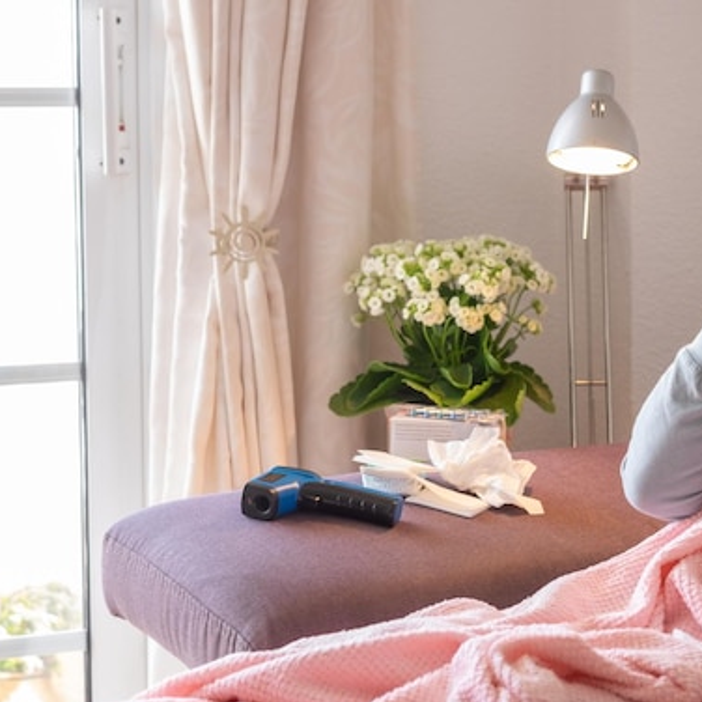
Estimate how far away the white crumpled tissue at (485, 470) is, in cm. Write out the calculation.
Opposite edges: (428, 449), (543, 507)
Actual size ≈ 19.2 cm
Apparent size = √((543 − 428)² + (507 − 449)²) = 129 px
Focal length ≈ 1540 px
Distance from the camera = focal length × actual size / apparent size = 1540 × 19.2 / 129 = 229.2 cm
